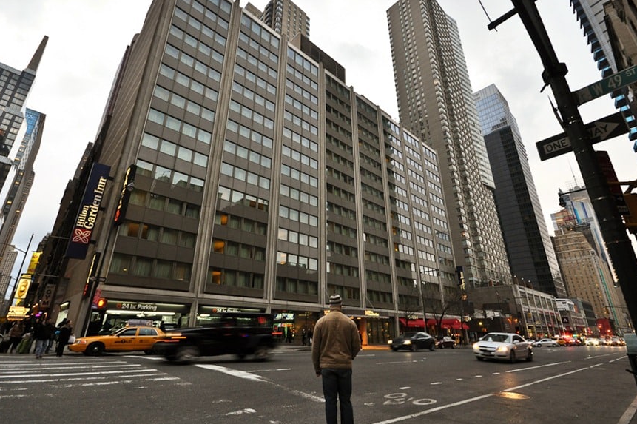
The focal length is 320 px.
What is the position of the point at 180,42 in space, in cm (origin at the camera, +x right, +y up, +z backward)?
(-1654, 2024, -3802)

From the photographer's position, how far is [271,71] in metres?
48.2

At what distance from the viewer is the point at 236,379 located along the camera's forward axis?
958 centimetres

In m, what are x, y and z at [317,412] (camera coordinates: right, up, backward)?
(-0.02, -3.77, -6.17)

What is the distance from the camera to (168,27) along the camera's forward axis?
37375mm

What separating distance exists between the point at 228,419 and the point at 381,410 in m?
2.93

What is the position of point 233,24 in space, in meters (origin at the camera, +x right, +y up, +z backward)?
(-12.02, 26.39, -44.98)

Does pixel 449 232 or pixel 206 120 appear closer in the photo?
pixel 206 120

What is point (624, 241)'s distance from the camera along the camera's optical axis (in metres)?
4.16

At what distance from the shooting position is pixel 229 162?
1506 inches

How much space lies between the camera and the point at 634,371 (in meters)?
4.20

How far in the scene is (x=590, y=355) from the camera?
26811 millimetres

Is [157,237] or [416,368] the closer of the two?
[416,368]

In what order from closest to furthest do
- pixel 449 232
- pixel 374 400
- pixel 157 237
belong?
pixel 374 400 → pixel 157 237 → pixel 449 232

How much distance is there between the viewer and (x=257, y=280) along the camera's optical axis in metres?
37.0

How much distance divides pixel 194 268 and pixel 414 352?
2169 centimetres

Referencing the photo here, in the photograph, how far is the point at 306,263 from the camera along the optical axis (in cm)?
4294

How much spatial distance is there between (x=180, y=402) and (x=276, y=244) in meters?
33.5

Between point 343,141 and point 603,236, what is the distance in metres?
54.9

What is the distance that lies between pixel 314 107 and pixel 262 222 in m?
24.4

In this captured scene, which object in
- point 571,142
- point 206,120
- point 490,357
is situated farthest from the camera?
point 206,120

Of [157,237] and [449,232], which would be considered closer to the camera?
[157,237]

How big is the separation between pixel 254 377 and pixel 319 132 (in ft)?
153
